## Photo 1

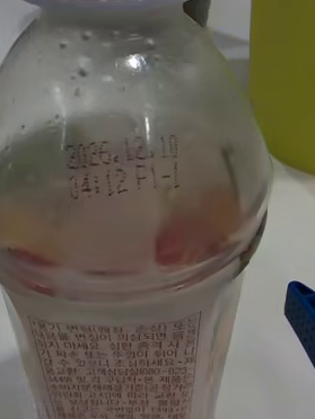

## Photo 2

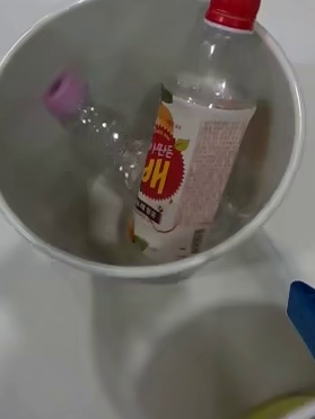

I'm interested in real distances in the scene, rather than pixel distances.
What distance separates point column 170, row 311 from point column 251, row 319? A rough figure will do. Roughly 0.08 m.
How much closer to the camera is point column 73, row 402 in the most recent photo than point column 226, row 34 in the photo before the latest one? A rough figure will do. 0.13 m.
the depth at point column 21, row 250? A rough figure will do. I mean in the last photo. Roughly 0.49 m.
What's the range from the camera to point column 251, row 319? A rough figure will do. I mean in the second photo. Roughly 0.46 m.
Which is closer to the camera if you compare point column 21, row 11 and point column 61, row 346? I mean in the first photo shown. Point column 61, row 346.
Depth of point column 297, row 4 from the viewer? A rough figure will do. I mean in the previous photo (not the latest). Roughly 0.28 m.
